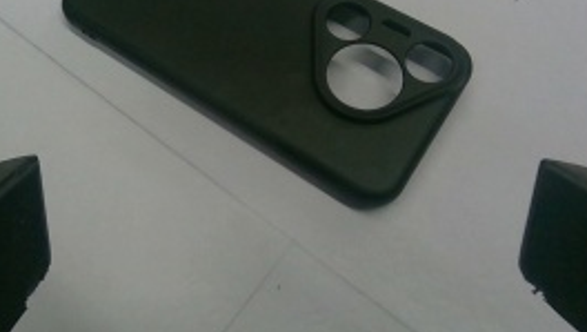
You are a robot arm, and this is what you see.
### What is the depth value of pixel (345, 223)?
7.1 inches.

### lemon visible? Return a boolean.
False

